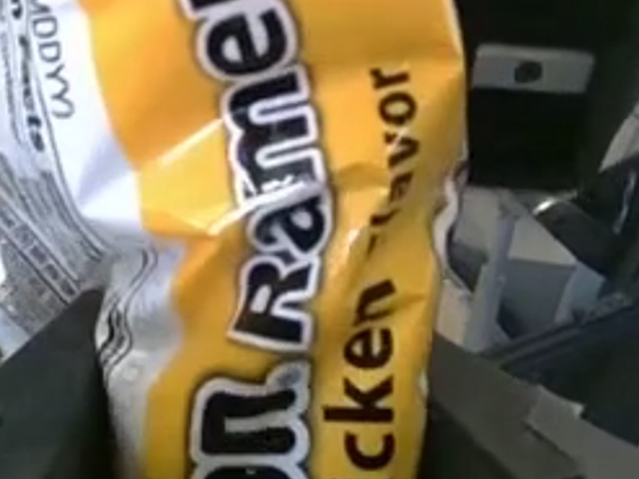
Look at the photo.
(1) point x=262, y=288 vs point x=500, y=125, which is further away
Solution: point x=500, y=125
(2) Which of point x=619, y=379 and point x=485, y=381 is at the greater distance from the camera?
Solution: point x=619, y=379
(3) is the camera less than 3.5 centimetres away from point x=329, y=154
Reply YES or NO.
Solution: NO
(4) Need depth of point x=143, y=350 from the camera. Give it in cm. Just the number.
Solution: 7.7
